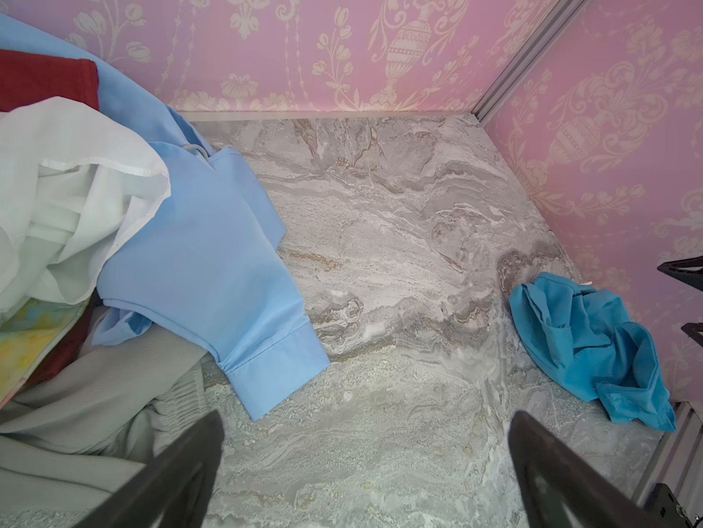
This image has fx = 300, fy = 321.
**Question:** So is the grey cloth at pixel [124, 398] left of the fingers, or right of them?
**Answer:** Hmm, left.

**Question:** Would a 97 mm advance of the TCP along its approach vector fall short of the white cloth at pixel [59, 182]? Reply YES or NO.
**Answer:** YES

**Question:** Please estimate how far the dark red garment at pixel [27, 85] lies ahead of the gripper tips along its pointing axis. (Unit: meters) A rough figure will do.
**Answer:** 0.24 m.

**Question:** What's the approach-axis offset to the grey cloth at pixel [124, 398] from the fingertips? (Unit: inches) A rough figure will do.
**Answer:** Looks like 4 in.

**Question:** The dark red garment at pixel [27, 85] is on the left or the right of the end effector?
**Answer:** That's left.

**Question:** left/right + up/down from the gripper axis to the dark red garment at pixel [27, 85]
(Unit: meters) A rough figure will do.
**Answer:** The alignment correction needed for the dark red garment at pixel [27, 85] in gripper coordinates is 0.30 m to the left and 0.10 m up.

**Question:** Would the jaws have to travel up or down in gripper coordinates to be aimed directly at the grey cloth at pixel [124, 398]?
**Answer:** To aim directly at the grey cloth at pixel [124, 398], the end effector must shift, in its own frame, down.

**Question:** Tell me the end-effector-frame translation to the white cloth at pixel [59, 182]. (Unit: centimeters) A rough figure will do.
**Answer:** In the end effector's own frame, reaching the white cloth at pixel [59, 182] takes a move of 23 cm to the left, 4 cm up and 17 cm forward.

